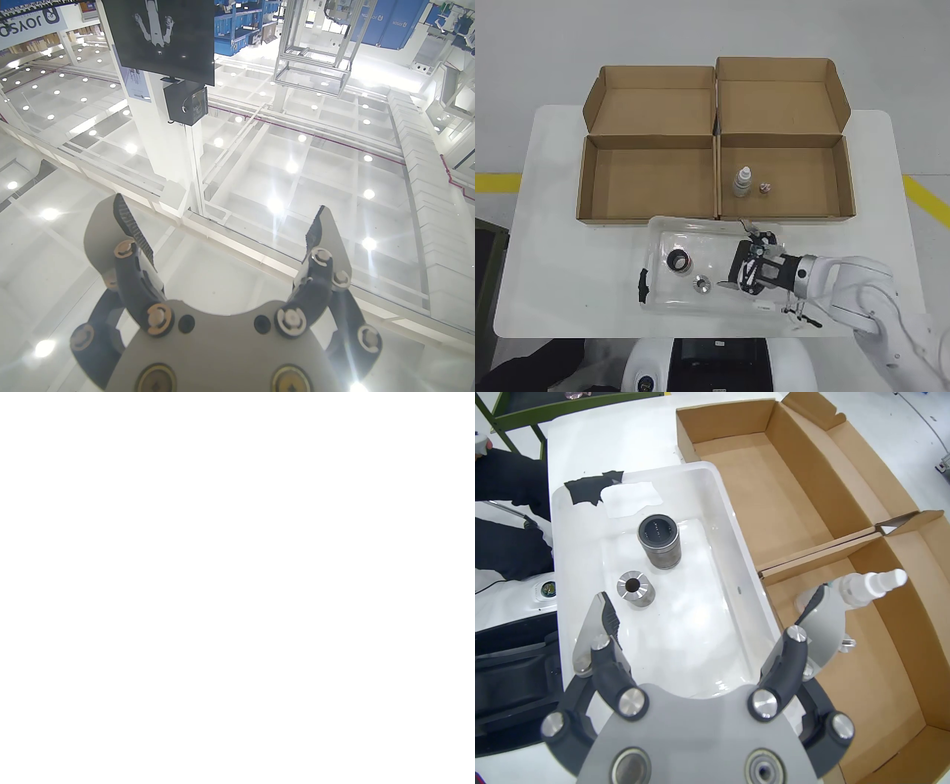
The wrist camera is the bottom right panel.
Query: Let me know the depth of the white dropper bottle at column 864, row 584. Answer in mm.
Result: about 164 millimeters
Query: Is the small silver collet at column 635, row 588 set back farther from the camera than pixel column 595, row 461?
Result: no
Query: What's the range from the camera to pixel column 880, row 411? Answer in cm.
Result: about 154.1 centimeters
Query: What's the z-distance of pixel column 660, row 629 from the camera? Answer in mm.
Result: about 249 millimeters
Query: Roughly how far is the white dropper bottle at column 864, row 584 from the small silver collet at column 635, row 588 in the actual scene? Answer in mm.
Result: about 254 millimeters
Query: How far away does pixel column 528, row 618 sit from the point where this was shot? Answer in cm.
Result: about 45.0 centimeters
